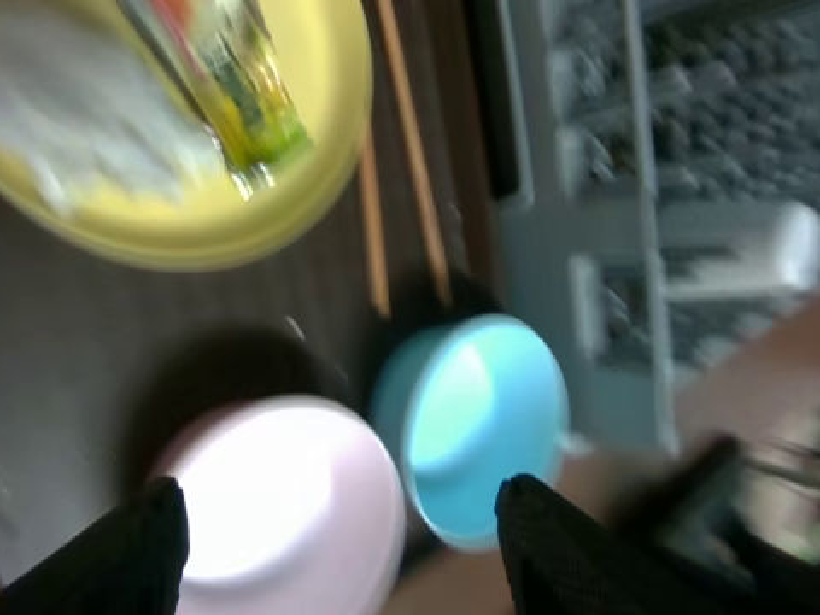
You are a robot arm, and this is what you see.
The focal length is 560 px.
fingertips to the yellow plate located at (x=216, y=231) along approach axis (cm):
17
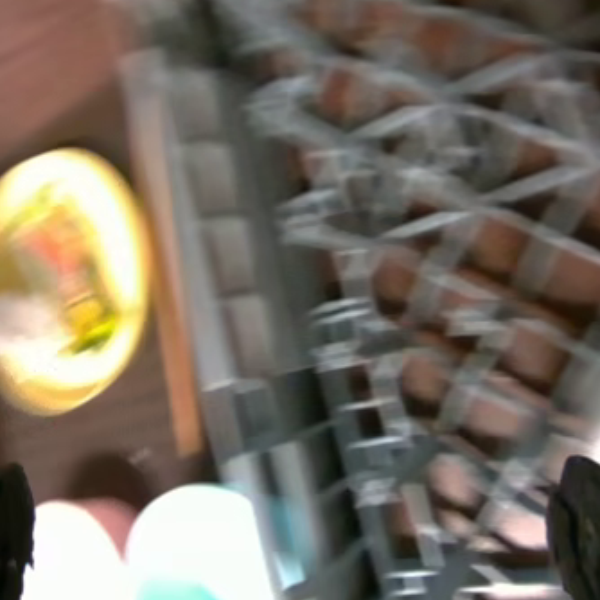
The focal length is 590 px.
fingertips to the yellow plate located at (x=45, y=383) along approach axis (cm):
30
